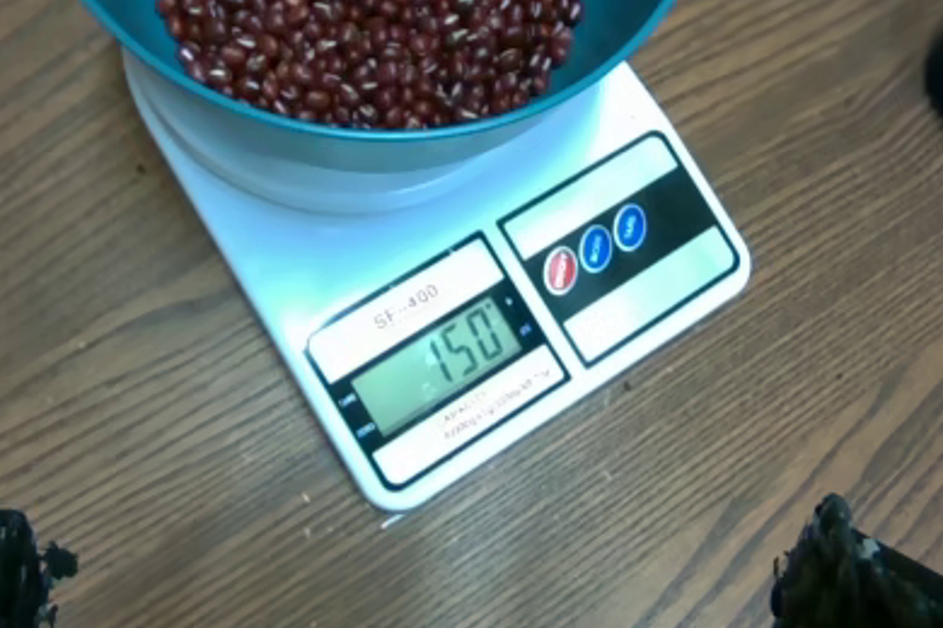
The span of the display at pixel <470, 346> from edge to edge is 1.9 centimeters.
Along its longest axis, the display at pixel <470, 346> measures 5.1 centimeters.
The range from the camera to the display at pixel <470, 346> is 24.7 centimeters.
